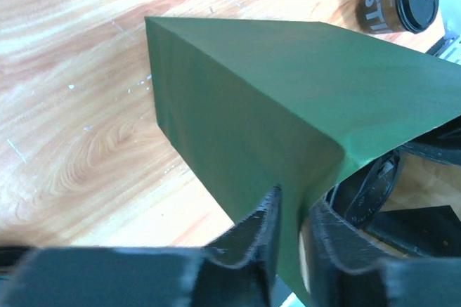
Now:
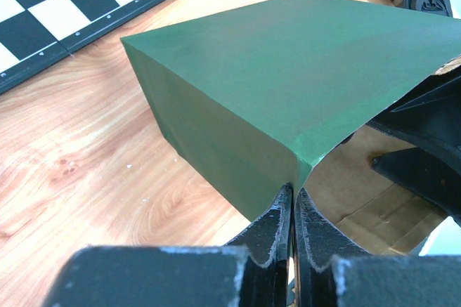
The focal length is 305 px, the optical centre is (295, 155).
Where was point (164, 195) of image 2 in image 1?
[110, 127]
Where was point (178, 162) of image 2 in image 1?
[132, 94]
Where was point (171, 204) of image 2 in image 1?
[118, 138]
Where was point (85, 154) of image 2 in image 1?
[14, 61]
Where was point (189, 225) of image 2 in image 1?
[134, 164]
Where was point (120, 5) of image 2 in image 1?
out of view
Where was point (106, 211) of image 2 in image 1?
[37, 133]
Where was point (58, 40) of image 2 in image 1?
out of view
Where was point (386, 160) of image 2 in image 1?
hidden
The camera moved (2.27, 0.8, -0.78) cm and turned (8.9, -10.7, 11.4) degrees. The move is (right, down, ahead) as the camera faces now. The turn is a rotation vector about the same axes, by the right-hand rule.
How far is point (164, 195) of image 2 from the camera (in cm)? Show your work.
In image 1: (110, 127)
Lens distortion: small
Without the rotation = (110, 127) rotated by (-8.9, 10.7, -11.4) degrees = (182, 203)
Disparity in x = 182 - 164 = 18 px
Pixels from centre = 182 - 295 = -113 px
Depth = (focal length * move right - pixels from centre * move ahead) / disparity = (305 * 2.27 - (-113) * (-0.78)) / 18 = (692.35 - 88.14) / 18 = 604.21 / 18 = 33.6 cm
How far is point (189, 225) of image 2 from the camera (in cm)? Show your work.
In image 1: (134, 164)
Lens distortion: small
Without the rotation = (134, 164) rotated by (-8.9, 10.7, -11.4) degrees = (207, 234)
Disparity in x = 207 - 189 = 18 px
Pixels from centre = 207 - 295 = -88 px
Depth = (focal length * move right - pixels from centre * move ahead) / disparity = (305 * 2.27 - (-88) * (-0.78)) / 18 = (692.35 - 68.64) / 18 = 623.71 / 18 = 34.7 cm
